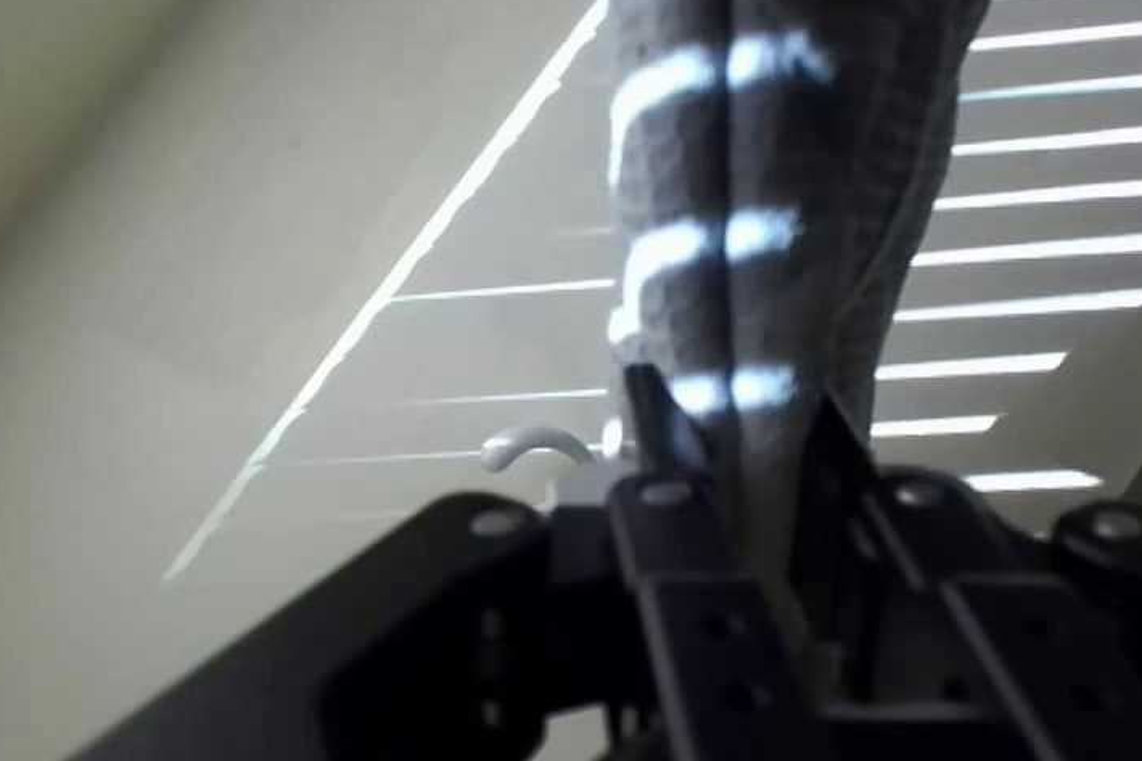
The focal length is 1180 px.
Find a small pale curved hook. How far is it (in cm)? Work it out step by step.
Location: (526, 438)
Edge pixels: (481, 451), (582, 442)
Size in pixels = sqrt((582 - 481)^2 + (451 - 442)^2) = 101 px
Real size: about 3.0 cm
Depth = focal length * real size / size in pixels = 1180 * 3.0 / 101 = 35.0 cm
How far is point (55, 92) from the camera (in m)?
0.367
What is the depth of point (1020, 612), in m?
0.099
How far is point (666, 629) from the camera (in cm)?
9.7
